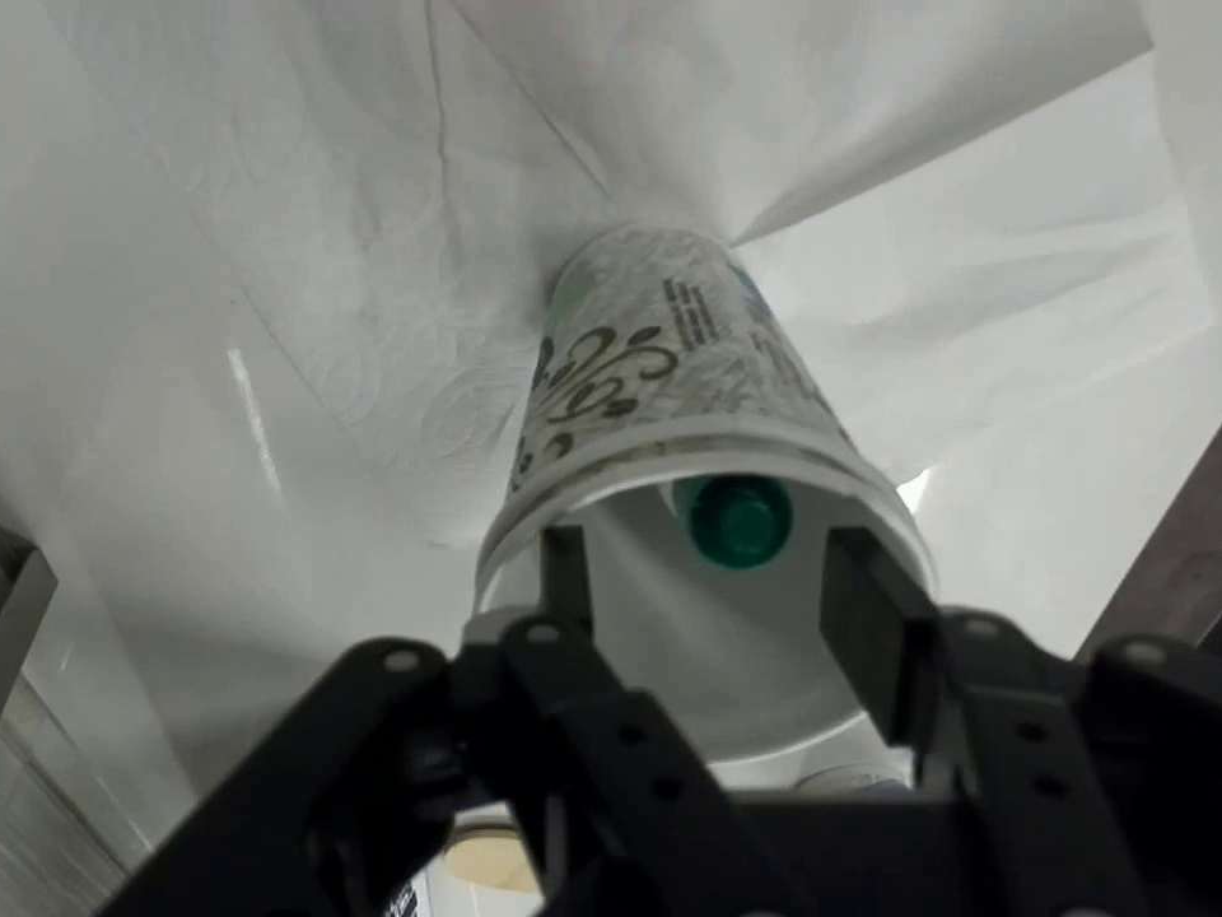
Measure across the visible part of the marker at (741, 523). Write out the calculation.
Real span: about 2.1 cm
Endpoints: (684, 523), (792, 523)
Span in the image = 792 - 684 = 108 px
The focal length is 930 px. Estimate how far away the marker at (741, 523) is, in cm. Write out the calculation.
Depth = focal length * real span / span in the image = 930 * 2.1 / 108 = 18.1 cm
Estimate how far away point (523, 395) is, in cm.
29.1
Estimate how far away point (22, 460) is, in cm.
30.3
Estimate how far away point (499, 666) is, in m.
0.121
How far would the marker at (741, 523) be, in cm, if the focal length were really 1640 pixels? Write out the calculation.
Depth = focal length * real span / span in the image = 1640 * 2.1 / 108 = 31.9 cm
